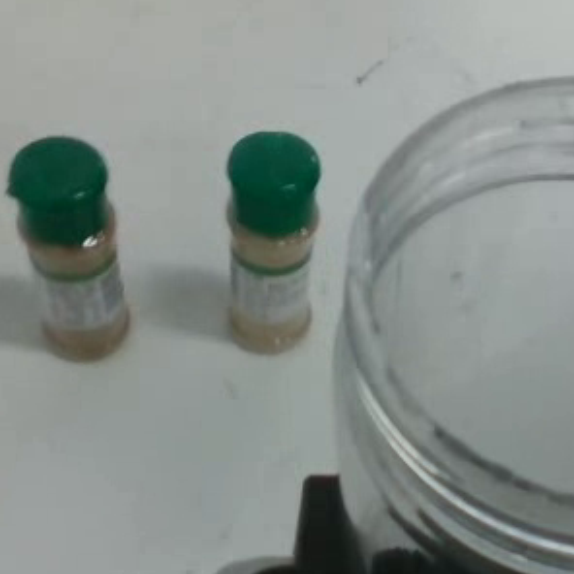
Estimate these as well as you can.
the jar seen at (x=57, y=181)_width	33 millimetres.
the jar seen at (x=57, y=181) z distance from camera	431 millimetres.
